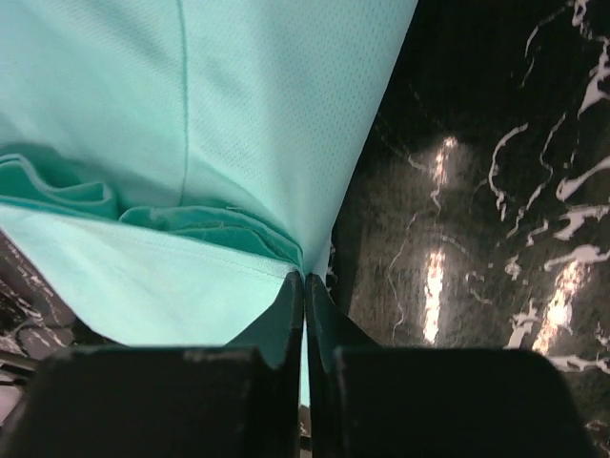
Does point (25, 366) or point (90, 47) sit farther from the camera? Answer in a sentence.
Between point (25, 366) and point (90, 47), the one lying at greater depth is point (25, 366).
Length of the straight line joining point (90, 47) and point (342, 100)? Answer in a sentence.
The distance of point (90, 47) from point (342, 100) is about 10.1 cm.
distance camera point (338, 173)
Answer in a sentence.
The estimated depth of point (338, 173) from the camera is 14.5 cm.
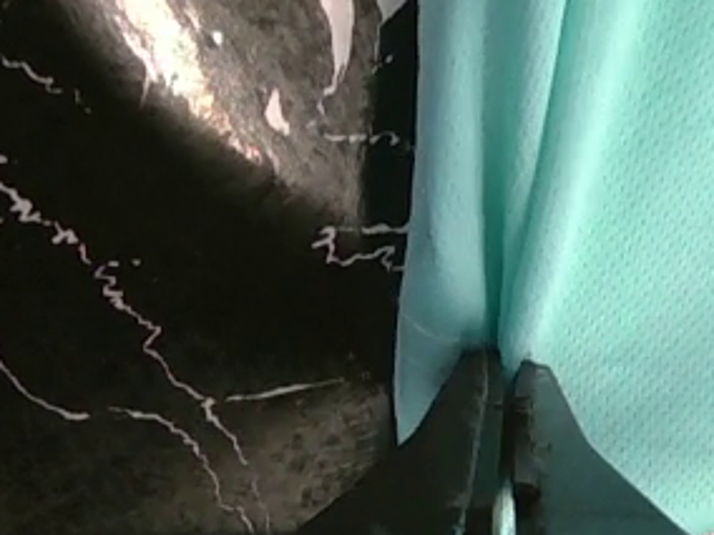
Does point (637, 56) or point (350, 511) sit farther from the camera? Answer in a sentence.
Between point (637, 56) and point (350, 511), the one lying at greater depth is point (637, 56).
Length of the straight line joining point (43, 36) and point (270, 310)? Answer in a sentence.
The distance of point (43, 36) from point (270, 310) is about 4.6 cm.
distance camera point (566, 435)
Answer in a sentence.
The estimated depth of point (566, 435) from the camera is 11.2 cm.
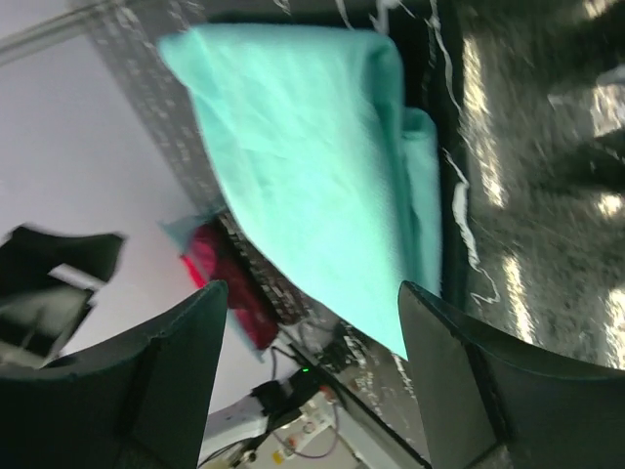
Does point (97, 185) or point (91, 442) sit farther from the camera? Answer in a sentence.
Between point (97, 185) and point (91, 442), the one lying at greater depth is point (97, 185).
Length of the straight line joining point (409, 414) and point (97, 185)? Answer in a sentence.
The distance of point (409, 414) from point (97, 185) is about 73.1 cm.
distance camera point (503, 146)
Answer in a sentence.
The estimated depth of point (503, 146) from the camera is 13.1 cm.
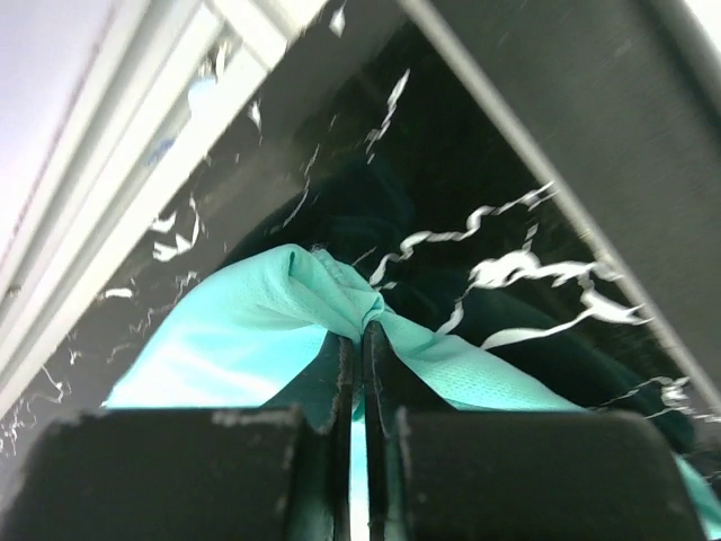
Does point (50, 170) or point (310, 90) sit farther from the camera? Answer in a sentence.
Between point (50, 170) and point (310, 90), the one lying at greater depth is point (50, 170).
Length of the straight line joining point (498, 180) and point (616, 90)? Answer in a sentence.
The distance of point (498, 180) from point (616, 90) is about 3.6 cm.
distance camera point (586, 148)
Answer in a sentence.
The estimated depth of point (586, 148) from the camera is 12.1 cm.
